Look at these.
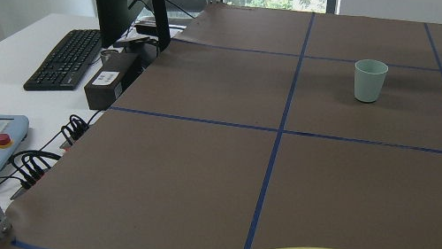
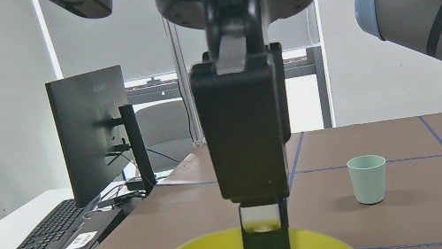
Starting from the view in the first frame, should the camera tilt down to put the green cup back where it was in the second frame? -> no
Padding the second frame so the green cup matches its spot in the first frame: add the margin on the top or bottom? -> bottom
